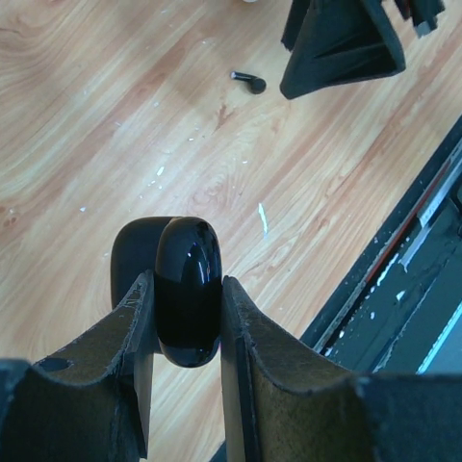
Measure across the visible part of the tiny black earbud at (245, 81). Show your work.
Actual size ≈ 3.2 cm
Endpoints: (231, 76), (264, 88)
Size in pixels = √((264 − 231)² + (88 − 76)²) = 35 px
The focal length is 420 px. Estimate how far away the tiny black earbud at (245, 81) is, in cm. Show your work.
Depth = focal length × actual size / size in pixels = 420 × 3.2 / 35 = 38.4 cm
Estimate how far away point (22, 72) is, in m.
0.301
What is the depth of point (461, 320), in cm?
49.1
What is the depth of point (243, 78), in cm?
36.3
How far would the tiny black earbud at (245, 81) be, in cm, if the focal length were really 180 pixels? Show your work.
Depth = focal length × actual size / size in pixels = 180 × 3.2 / 35 = 16.5 cm
